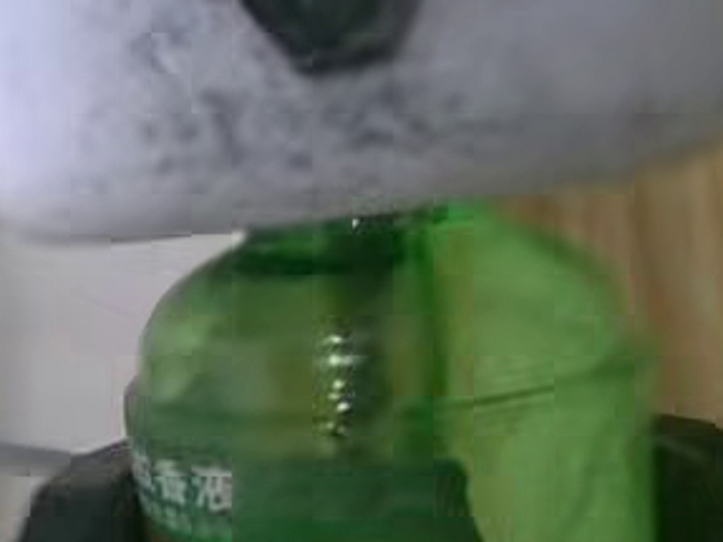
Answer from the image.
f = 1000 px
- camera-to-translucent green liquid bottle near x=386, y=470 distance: 0.07 m
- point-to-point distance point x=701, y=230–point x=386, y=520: 0.20 m
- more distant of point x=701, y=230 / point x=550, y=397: point x=701, y=230
